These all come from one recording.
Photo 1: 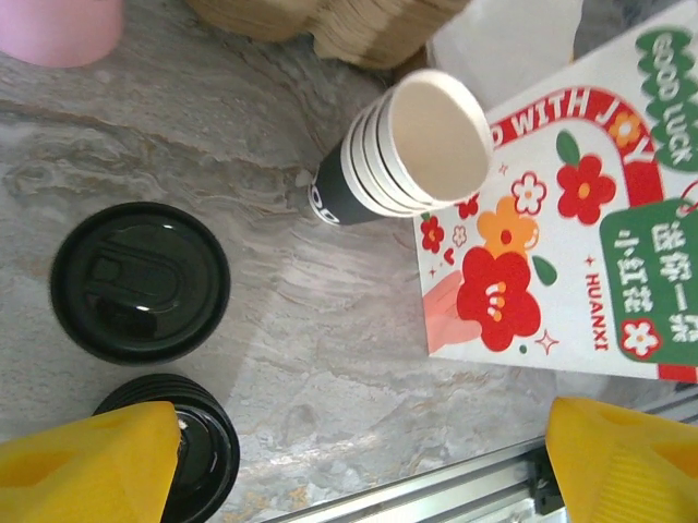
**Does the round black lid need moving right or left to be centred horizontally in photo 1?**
right

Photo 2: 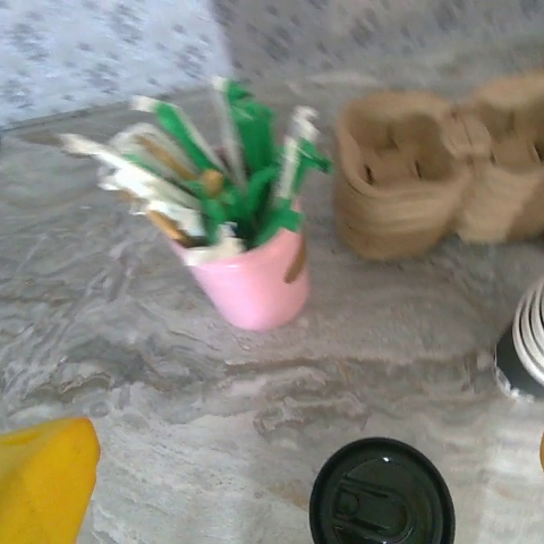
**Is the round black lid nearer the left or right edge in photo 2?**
right

